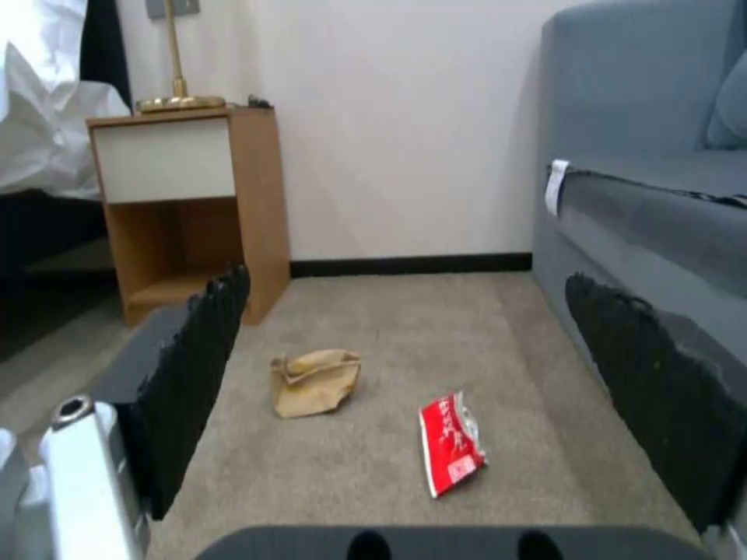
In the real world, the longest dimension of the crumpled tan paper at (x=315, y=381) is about 167mm.
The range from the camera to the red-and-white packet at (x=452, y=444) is 599mm.
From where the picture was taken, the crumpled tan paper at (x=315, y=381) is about 747mm away.
